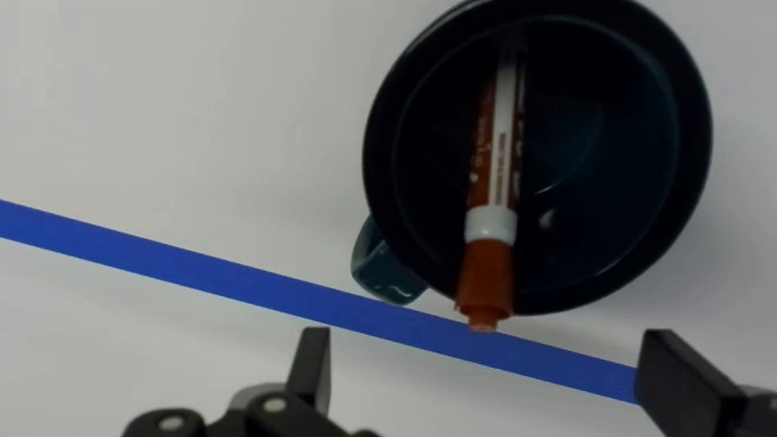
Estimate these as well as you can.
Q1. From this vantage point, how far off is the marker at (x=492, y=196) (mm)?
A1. 192 millimeters.

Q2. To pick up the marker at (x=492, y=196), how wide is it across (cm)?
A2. Probably around 1.7 centimeters.

